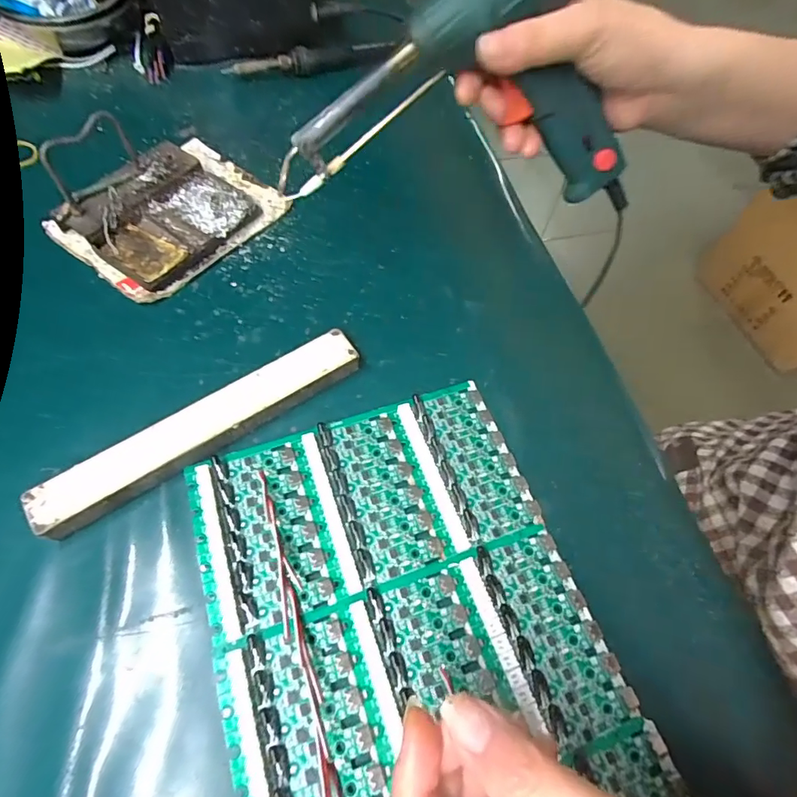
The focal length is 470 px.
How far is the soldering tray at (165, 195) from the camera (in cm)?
36.7
